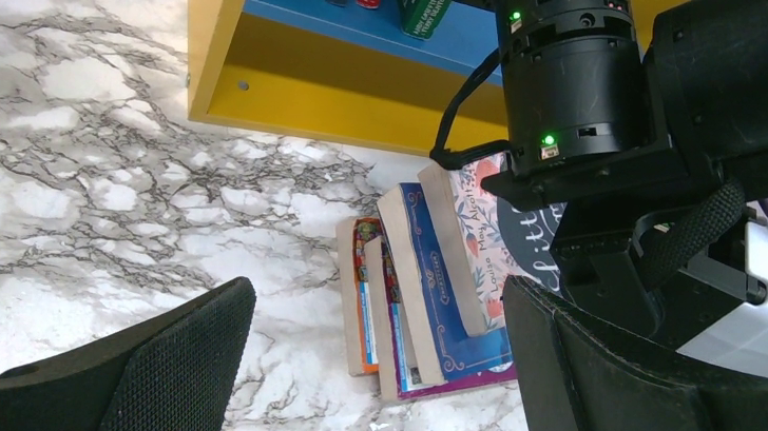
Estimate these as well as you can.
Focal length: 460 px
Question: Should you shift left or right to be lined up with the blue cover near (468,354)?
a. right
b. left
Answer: a

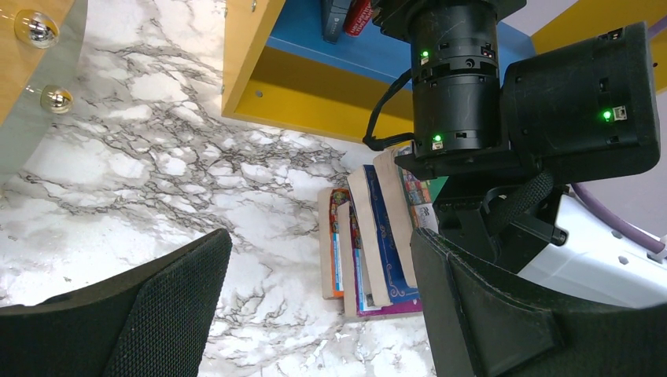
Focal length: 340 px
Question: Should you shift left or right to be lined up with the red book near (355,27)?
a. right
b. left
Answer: a

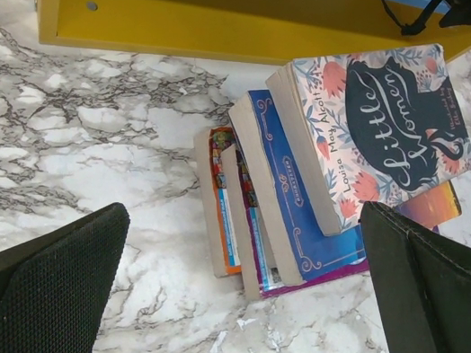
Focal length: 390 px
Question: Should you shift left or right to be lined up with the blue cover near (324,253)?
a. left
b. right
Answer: b

